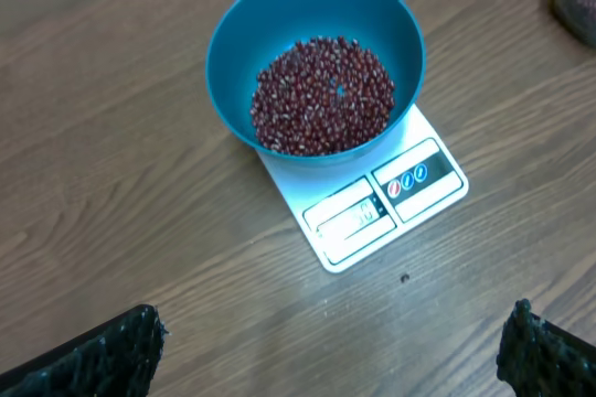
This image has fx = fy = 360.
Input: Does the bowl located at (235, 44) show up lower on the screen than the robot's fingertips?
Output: No.
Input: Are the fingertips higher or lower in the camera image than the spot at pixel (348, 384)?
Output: Higher.
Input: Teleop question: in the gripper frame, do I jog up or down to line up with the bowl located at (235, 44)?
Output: Up.
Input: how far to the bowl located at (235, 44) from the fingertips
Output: 27.4 cm.
